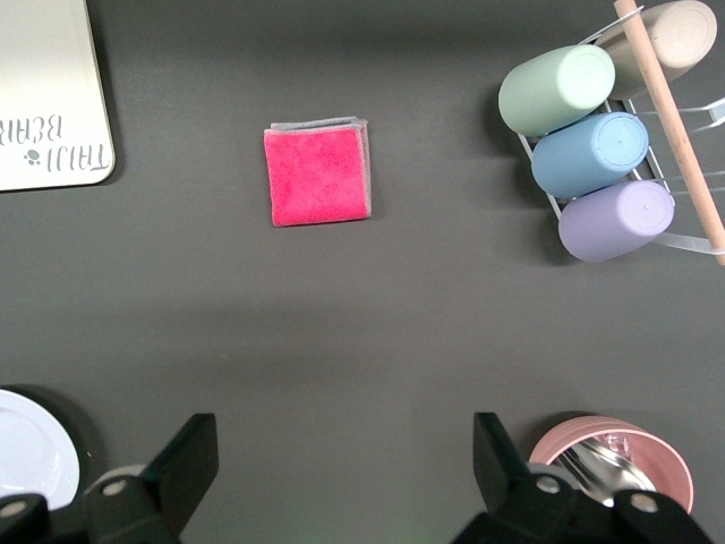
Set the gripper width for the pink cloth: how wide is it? 123 mm
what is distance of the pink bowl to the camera 553 mm
